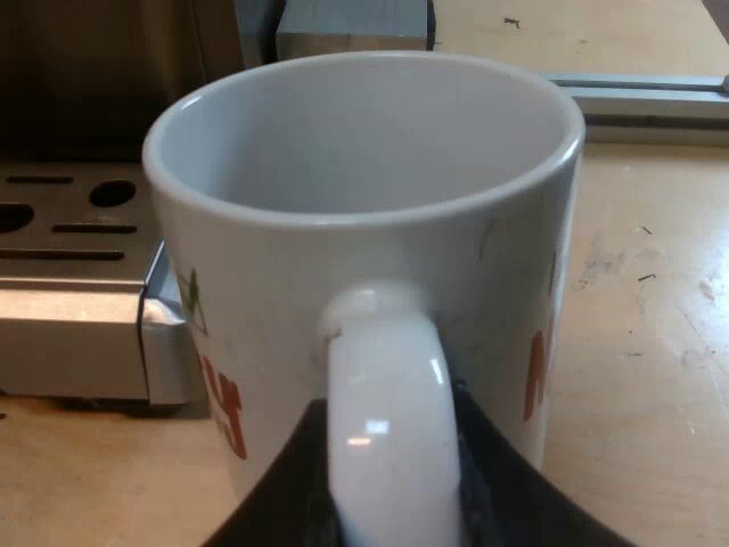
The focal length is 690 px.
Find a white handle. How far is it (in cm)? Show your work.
Pixel: (393, 438)
Edges: (329, 417), (454, 414)
Size in the image = √((454 - 329)² + (417 - 414)²) = 125 px
Real size ≈ 1.6 cm
Distance from the camera = focal length × real size / size in the image = 690 × 1.6 / 125 = 8.8 cm
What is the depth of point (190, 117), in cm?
14.4
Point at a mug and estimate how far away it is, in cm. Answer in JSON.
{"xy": [337, 202], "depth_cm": 17.5}
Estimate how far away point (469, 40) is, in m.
0.529
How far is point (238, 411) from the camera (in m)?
0.135
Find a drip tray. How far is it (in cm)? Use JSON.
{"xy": [92, 319], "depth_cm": 25.1}
